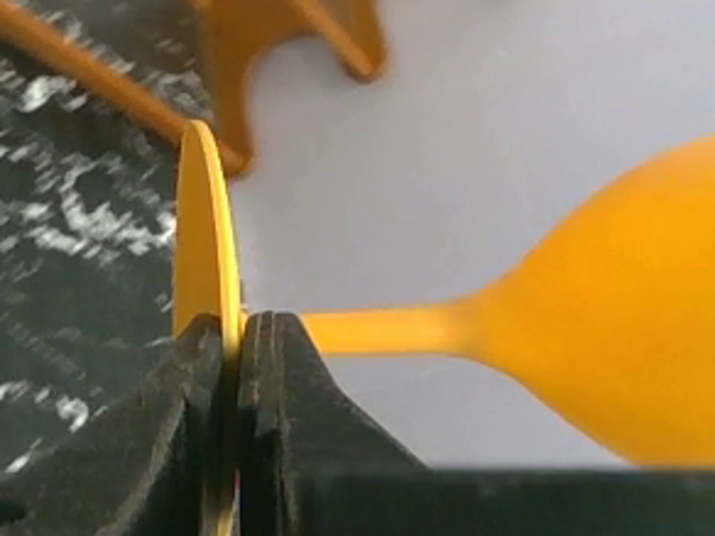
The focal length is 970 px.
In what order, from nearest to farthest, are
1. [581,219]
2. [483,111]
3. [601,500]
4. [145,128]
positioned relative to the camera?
[601,500], [581,219], [145,128], [483,111]

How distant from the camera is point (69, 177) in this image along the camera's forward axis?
61.1cm

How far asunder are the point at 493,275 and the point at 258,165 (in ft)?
0.750

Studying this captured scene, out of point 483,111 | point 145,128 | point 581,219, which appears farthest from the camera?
point 483,111

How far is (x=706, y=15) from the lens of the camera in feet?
2.336

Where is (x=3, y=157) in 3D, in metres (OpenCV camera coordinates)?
(-0.209, -0.065, 0.554)

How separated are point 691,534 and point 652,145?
71.7cm

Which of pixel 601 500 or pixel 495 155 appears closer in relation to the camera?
pixel 601 500

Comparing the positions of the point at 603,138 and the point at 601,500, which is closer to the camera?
the point at 601,500

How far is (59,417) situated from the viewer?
1.767ft

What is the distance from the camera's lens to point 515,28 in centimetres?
76.5

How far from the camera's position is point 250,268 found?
2.671ft

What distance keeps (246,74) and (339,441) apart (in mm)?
778

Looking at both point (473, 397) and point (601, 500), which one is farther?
point (473, 397)

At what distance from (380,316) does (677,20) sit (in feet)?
2.050

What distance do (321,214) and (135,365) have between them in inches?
9.44

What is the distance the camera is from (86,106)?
65.1cm

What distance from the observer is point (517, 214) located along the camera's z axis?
29.25 inches

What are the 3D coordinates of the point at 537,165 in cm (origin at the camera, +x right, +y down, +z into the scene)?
(13.6, -7.9, 74.3)

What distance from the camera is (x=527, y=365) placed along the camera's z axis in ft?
0.580

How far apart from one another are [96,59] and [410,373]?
33.0cm

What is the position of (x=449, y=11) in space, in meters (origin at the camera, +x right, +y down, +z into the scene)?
(0.075, -0.212, 0.789)

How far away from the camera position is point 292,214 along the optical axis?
811 mm
